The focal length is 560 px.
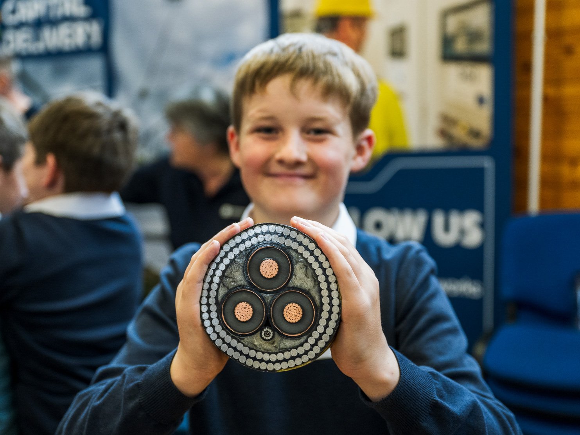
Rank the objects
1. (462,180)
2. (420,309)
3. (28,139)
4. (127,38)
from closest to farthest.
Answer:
1. (420,309)
2. (28,139)
3. (462,180)
4. (127,38)

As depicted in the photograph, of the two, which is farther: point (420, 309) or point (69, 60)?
point (69, 60)

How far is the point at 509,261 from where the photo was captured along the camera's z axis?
206cm

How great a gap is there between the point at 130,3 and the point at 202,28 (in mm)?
569

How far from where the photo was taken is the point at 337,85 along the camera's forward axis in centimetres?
94

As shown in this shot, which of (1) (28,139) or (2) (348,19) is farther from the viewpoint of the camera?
(2) (348,19)

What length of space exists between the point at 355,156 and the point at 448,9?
1.66 meters

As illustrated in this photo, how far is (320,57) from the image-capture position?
0.95 m

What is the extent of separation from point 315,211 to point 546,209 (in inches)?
70.3

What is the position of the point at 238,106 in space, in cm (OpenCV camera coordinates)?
(-10, -20, 103)

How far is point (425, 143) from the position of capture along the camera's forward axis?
2.48m

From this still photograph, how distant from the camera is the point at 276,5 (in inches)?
107

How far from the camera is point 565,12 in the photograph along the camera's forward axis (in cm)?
228

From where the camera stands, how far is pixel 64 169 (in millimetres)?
1433

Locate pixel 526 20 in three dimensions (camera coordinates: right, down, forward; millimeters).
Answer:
(991, -824, 2342)

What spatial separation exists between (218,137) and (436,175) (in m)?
0.97

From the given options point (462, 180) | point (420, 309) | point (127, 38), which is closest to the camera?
point (420, 309)

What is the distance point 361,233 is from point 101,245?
27.4 inches

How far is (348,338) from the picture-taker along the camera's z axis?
0.63 meters

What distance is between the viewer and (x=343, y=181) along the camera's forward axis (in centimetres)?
97

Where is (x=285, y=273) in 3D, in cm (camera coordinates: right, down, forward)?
(0, 6, 62)

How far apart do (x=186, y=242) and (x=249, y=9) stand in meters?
1.31
